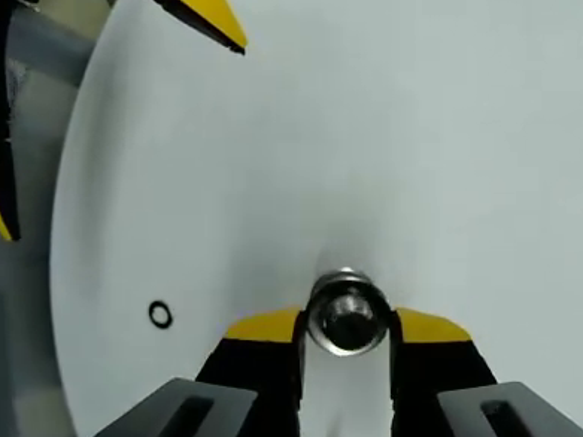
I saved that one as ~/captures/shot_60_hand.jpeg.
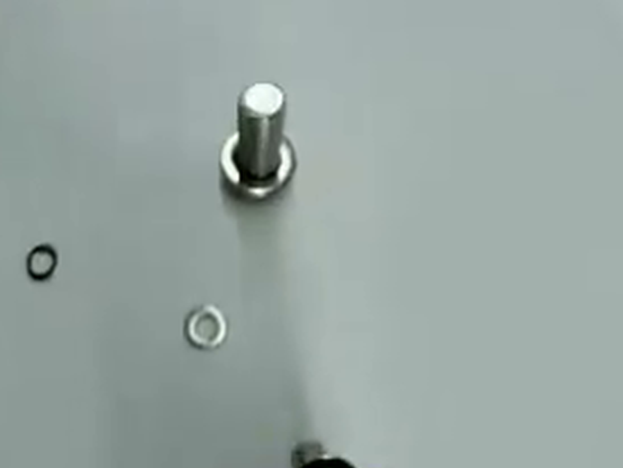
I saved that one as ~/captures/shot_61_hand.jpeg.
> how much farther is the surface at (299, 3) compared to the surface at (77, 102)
about 4.2 cm
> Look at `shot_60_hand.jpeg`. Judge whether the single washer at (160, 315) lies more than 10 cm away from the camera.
yes
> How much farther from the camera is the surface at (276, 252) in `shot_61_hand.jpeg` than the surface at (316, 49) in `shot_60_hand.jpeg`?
4.1 cm
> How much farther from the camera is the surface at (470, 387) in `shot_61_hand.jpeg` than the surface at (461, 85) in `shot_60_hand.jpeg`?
4.2 cm
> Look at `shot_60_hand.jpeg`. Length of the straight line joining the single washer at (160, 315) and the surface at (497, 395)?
about 18.8 cm
